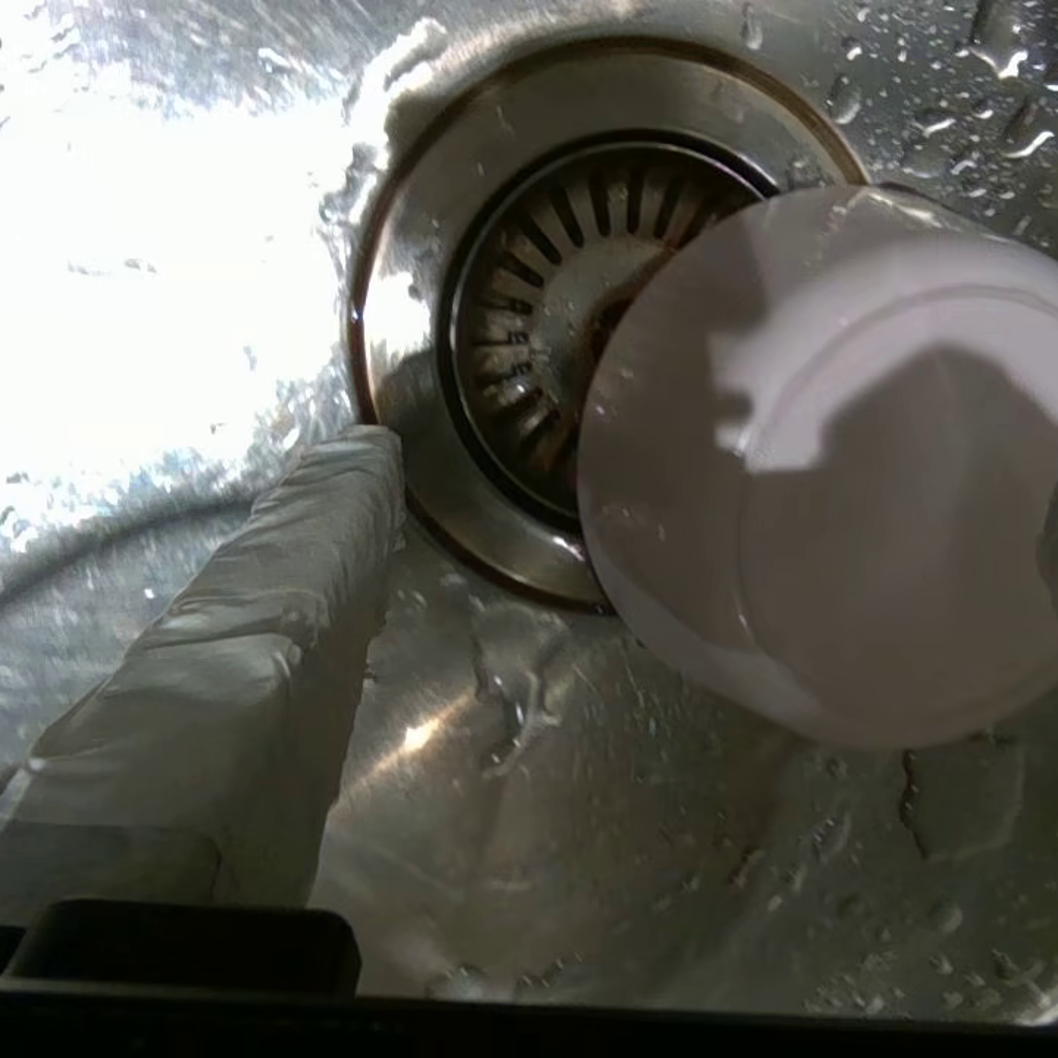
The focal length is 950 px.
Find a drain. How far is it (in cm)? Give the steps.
Position in the image: (616, 203)
Endpoints: (482, 449), (660, 143)
Size in pixels = sqrt((660 - 482)**2 + (449 - 143)**2) = 354 px
Actual size ~ 7.4 cm
Depth = focal length * actual size / size in pixels = 950 * 7.4 / 354 = 19.9 cm
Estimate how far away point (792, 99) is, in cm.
19.8
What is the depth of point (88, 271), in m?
0.173
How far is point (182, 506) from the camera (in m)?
0.188
